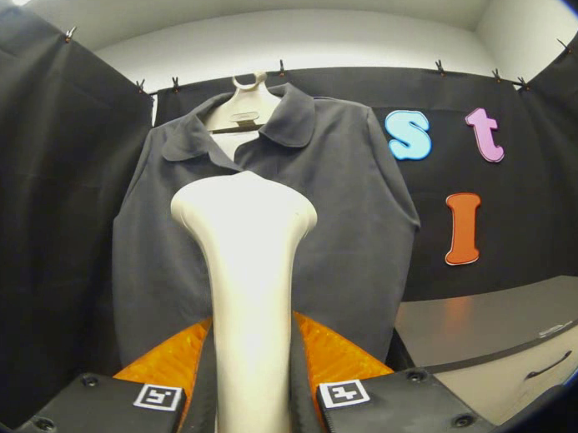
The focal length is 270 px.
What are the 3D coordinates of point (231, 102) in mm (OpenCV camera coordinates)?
(-101, -241, 455)

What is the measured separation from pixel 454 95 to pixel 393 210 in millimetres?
1177

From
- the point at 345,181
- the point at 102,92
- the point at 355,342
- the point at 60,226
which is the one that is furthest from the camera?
the point at 102,92

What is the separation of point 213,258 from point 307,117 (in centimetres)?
32.9

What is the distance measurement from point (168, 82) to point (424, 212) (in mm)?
1575

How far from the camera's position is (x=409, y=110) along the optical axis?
106.0cm

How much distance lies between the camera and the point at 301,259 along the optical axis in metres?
0.349

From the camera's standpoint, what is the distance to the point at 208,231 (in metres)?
0.135

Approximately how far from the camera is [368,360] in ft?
0.308

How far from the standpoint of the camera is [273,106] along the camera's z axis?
43.1cm

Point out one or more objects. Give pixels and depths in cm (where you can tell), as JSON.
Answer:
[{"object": "dark grey collared shirt", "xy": [330, 226], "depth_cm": 35.4}, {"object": "white hanger", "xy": [244, 104]}, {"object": "white garment steamer", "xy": [246, 260], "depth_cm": 12.8}, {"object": "grey-topped cabinet", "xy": [505, 326]}]

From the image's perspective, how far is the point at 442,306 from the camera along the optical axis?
464 millimetres

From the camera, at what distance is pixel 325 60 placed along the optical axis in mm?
1926

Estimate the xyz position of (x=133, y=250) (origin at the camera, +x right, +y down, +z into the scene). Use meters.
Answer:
(-0.233, 0.062, 0.363)

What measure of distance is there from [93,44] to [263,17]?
2.145 meters

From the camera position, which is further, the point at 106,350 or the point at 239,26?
the point at 239,26

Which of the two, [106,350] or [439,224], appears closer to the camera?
[106,350]

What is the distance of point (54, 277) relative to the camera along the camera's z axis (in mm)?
591
